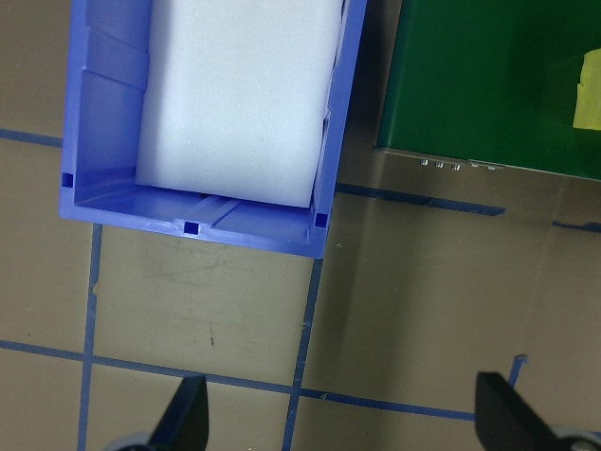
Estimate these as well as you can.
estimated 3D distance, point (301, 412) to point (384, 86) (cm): 38
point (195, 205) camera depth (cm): 40
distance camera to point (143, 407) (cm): 52
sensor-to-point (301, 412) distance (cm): 51
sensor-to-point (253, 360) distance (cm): 50
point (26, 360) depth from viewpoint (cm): 52
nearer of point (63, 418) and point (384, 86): point (384, 86)
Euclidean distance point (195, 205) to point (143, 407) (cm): 28
